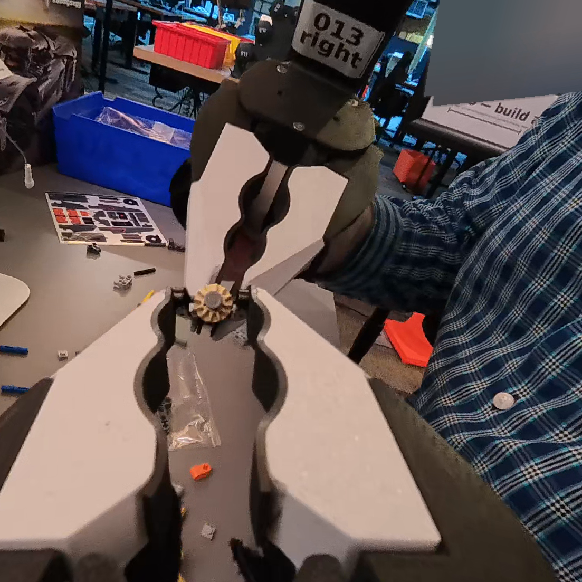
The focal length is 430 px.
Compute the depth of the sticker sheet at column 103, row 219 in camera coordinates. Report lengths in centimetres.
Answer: 60.3 cm
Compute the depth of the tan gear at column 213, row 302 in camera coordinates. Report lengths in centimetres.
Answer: 13.8 cm
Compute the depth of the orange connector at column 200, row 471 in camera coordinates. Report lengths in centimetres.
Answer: 30.5 cm
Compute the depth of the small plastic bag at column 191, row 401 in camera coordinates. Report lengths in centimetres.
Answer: 37.0 cm
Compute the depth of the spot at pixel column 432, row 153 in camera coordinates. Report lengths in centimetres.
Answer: 439.5 cm
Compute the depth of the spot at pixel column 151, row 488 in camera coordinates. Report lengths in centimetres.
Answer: 6.4 cm
